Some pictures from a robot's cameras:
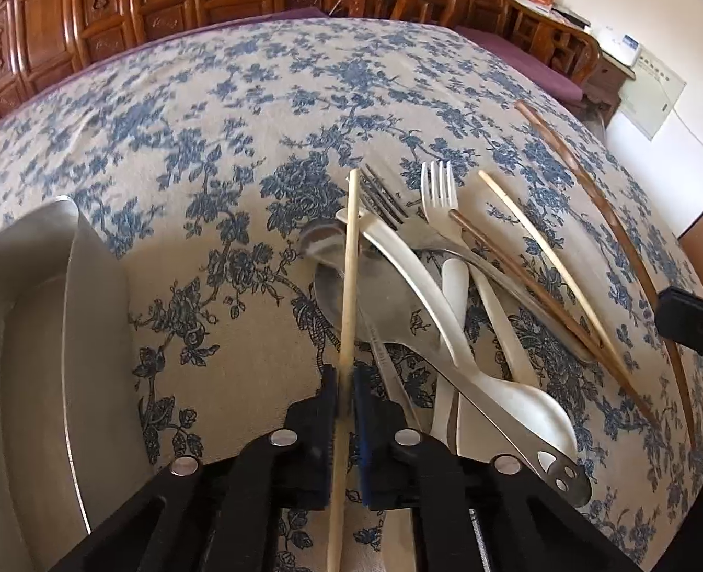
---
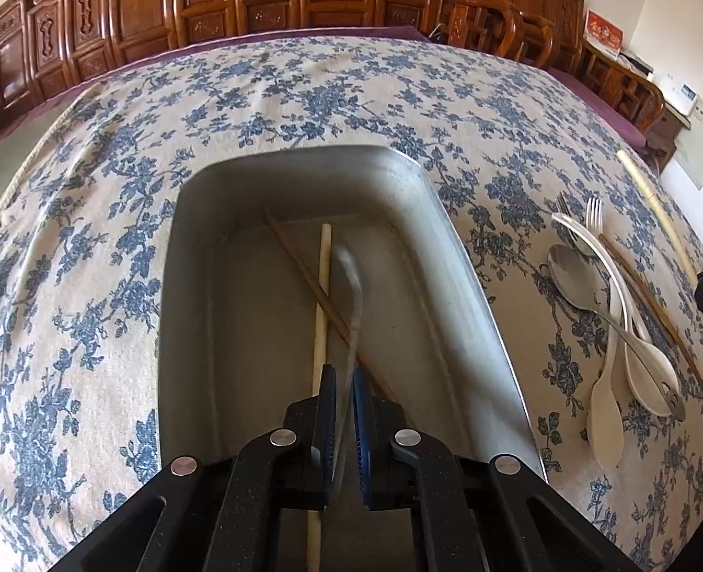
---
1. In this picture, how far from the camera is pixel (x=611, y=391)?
about 14.9 cm
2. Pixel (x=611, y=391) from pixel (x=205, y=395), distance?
about 23.8 cm
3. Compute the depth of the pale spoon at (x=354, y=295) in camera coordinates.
about 17.3 cm
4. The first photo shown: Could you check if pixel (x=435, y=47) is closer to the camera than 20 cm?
no
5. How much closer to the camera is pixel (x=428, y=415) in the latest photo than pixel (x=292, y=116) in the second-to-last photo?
8.9 cm
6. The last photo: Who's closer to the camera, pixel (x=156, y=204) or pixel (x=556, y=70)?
pixel (x=156, y=204)
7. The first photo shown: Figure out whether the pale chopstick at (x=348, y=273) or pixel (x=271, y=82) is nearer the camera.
the pale chopstick at (x=348, y=273)
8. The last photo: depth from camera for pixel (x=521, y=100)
about 37.2 cm
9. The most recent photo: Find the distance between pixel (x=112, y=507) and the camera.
about 9.9 cm
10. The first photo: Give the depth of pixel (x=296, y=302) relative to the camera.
about 15.1 cm
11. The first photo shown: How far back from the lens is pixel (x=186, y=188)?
about 18.1 cm
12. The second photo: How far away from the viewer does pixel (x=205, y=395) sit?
about 13.0 cm
